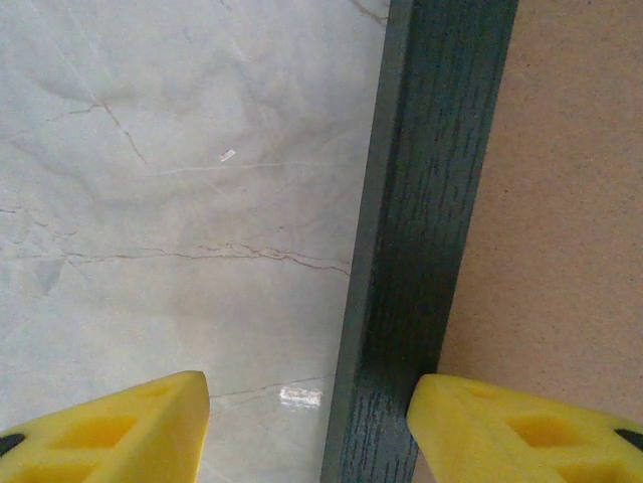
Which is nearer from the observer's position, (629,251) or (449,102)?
(449,102)

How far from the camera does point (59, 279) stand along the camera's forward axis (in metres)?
0.10

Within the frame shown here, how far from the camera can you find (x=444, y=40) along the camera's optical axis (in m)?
0.08

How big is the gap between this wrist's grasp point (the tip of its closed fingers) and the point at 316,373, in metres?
0.02

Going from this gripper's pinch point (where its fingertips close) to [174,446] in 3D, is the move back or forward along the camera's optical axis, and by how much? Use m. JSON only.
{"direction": "back", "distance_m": 0.019}

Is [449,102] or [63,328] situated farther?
[63,328]

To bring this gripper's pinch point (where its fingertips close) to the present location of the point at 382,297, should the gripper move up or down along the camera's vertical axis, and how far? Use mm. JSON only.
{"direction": "up", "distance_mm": 23}

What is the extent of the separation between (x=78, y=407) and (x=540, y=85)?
120 millimetres

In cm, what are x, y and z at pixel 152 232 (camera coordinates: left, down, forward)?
(4.1, -0.3, 9.9)

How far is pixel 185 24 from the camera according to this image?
0.09 m

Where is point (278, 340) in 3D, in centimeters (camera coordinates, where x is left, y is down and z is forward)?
(1.0, 2.7, 10.9)

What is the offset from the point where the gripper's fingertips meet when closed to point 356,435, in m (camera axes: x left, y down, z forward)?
(-0.009, 0.012, 0.003)

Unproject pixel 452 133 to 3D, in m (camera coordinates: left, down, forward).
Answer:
(-0.029, -0.023, 0.083)

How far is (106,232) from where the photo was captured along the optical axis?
99 millimetres

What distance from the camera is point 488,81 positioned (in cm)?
8.3

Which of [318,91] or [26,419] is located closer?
[318,91]

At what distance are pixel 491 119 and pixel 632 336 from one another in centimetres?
8.0

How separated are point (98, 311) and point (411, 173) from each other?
8.7cm

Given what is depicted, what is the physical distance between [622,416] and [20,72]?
0.614ft

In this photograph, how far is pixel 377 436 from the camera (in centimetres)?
9.8

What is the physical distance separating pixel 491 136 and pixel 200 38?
7.2 cm

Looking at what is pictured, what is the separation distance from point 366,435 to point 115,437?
0.06m

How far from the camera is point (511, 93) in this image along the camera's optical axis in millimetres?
93

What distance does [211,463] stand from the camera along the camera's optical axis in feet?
0.39

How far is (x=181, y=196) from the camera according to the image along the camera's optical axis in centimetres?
9.7
